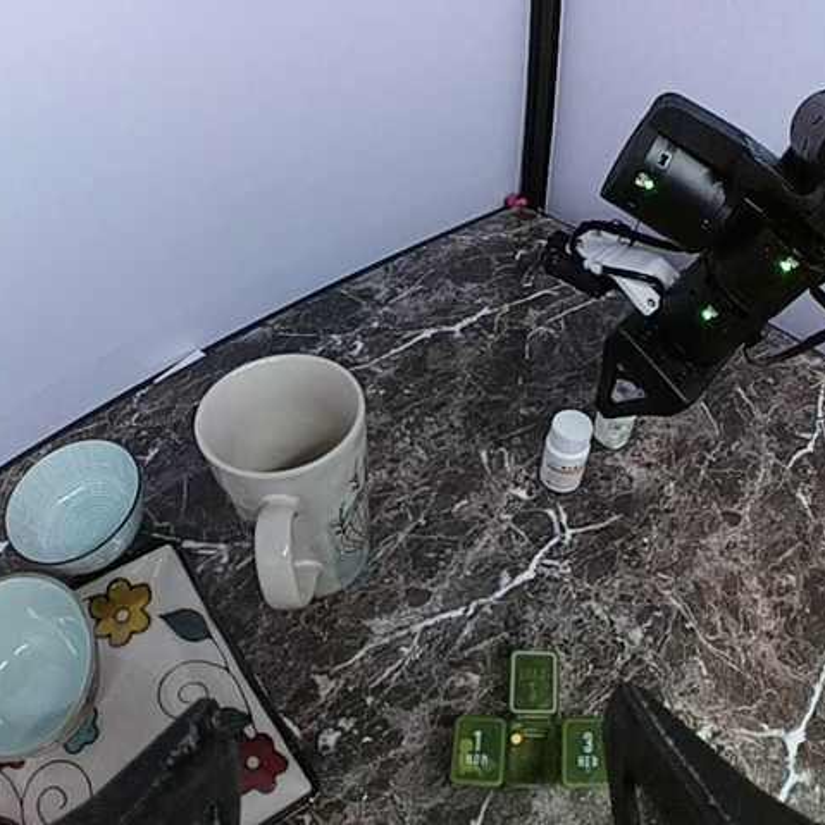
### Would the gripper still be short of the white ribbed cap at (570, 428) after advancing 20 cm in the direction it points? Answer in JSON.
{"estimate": true}

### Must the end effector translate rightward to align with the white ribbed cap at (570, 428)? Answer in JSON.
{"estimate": true}

